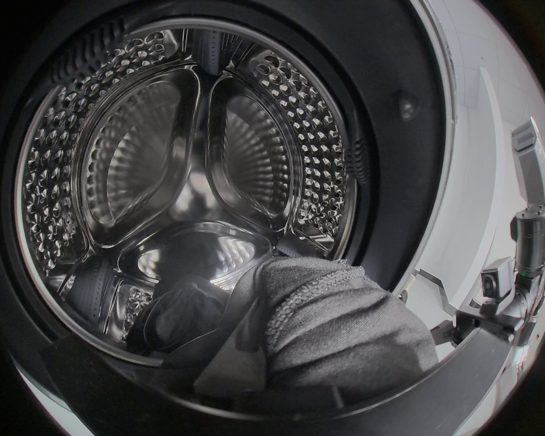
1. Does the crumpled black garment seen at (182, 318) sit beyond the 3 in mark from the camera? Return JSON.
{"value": true}
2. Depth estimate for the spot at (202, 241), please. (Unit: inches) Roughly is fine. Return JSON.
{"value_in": 13}
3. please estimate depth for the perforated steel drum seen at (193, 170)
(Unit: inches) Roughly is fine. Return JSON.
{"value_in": 9}
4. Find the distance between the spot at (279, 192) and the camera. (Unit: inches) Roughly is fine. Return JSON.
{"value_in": 15}
